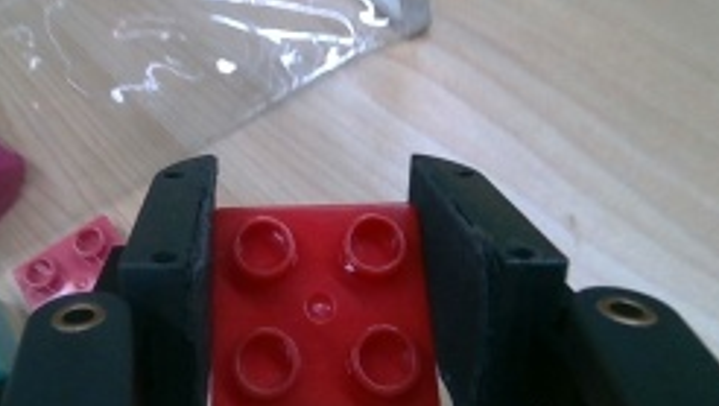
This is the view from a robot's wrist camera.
Query: Which lies at the greater depth: the pink brick at pixel (65, 258) or the red four-stud brick at pixel (322, 316)?
Result: the pink brick
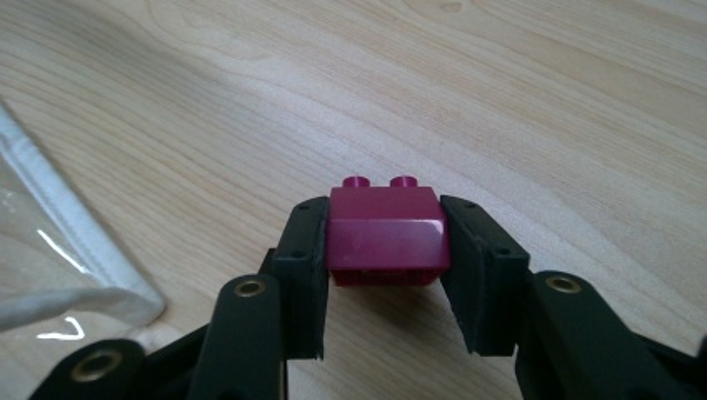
Query: Which lies at the greater depth: the magenta brick at pixel (384, 235) or the surface at (621, 295)?
Result: the surface at (621, 295)
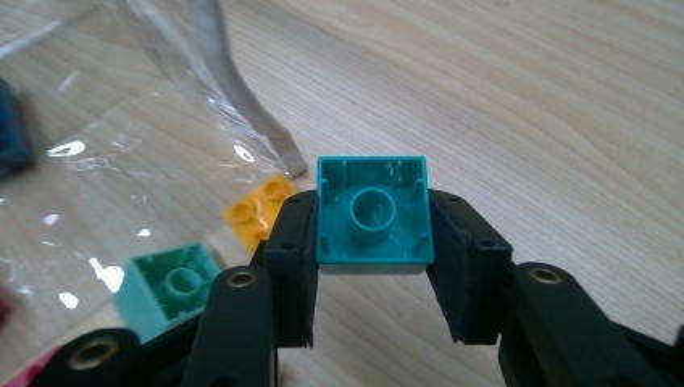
Query: Which lies at the greater depth: the surface at (452, 142) or the teal brick at pixel (371, 213)?
Result: the surface at (452, 142)
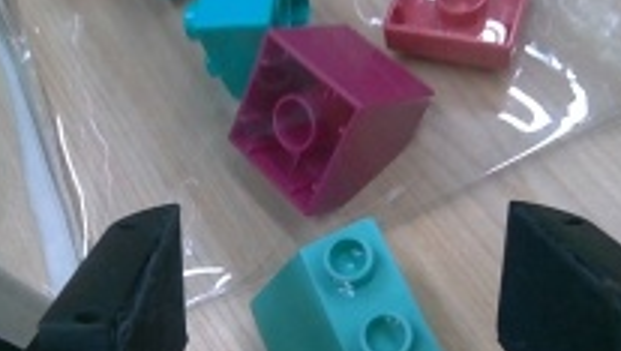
Query: Which lies at the greater depth: the small teal two-stud building brick at pixel (346, 328) or the surface at (58, 250)?
Result: the surface at (58, 250)
